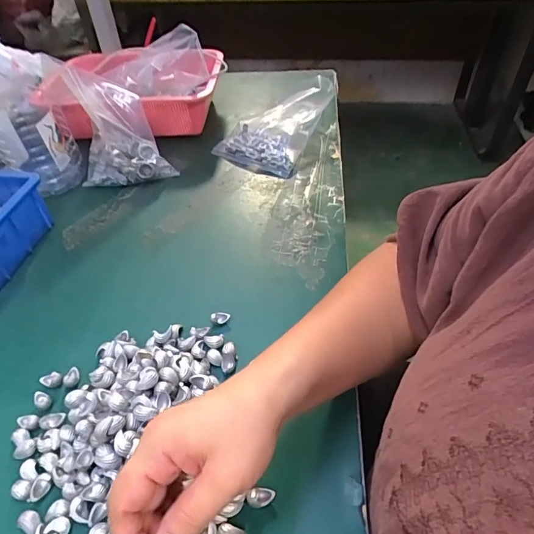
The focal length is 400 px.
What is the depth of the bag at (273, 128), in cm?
65.9
